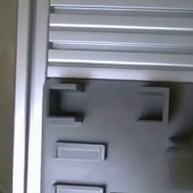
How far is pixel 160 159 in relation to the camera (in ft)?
1.158

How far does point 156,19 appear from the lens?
374 millimetres

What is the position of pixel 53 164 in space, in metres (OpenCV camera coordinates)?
(-0.048, 0.076, 0.372)

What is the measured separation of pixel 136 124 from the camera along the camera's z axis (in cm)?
36.1

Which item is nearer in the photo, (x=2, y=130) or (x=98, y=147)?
(x=98, y=147)

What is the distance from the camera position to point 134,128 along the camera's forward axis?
36.1 centimetres

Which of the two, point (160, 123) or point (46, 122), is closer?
point (160, 123)

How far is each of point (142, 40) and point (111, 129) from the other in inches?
4.11

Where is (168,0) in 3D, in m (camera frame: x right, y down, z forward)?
(0.080, -0.104, 0.374)

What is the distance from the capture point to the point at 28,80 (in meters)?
0.396

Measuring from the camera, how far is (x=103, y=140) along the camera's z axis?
365 millimetres

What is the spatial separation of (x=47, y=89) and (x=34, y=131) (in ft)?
0.221

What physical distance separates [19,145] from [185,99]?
19.3 cm

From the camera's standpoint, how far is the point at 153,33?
373 mm

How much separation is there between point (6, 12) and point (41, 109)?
985 mm

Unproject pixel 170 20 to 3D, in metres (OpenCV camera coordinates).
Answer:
(0.081, -0.082, 0.372)

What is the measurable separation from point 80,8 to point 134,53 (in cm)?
7.9

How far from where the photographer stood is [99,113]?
0.369 meters

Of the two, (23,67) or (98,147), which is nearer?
(98,147)

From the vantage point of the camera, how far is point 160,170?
0.352 metres

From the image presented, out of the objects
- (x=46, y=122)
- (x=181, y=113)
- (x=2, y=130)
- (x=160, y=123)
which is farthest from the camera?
(x=2, y=130)

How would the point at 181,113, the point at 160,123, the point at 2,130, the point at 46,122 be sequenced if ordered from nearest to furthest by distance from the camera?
1. the point at 160,123
2. the point at 181,113
3. the point at 46,122
4. the point at 2,130

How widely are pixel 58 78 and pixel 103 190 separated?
0.442 feet
